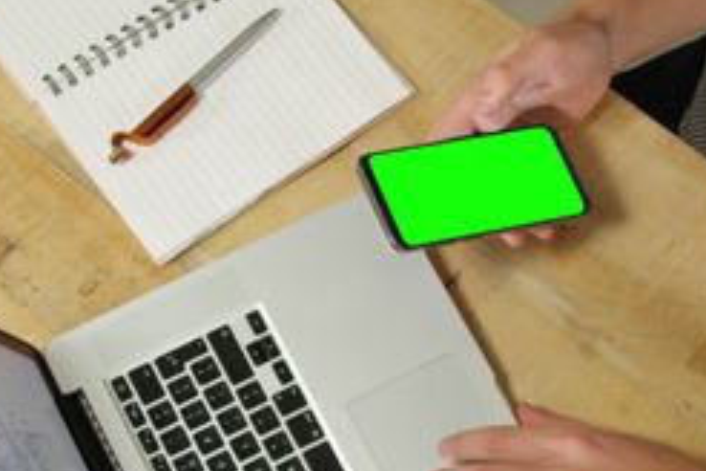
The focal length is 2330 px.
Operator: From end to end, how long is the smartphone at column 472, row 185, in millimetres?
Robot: 119 millimetres
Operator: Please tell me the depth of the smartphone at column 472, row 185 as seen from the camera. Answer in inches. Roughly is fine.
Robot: 53 inches
